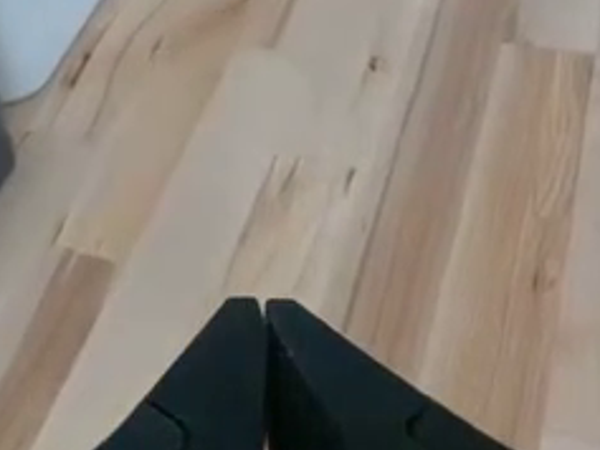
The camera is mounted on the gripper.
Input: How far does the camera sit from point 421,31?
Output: 436mm.
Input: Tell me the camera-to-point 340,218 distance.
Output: 364mm.
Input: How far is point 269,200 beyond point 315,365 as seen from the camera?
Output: 287mm.
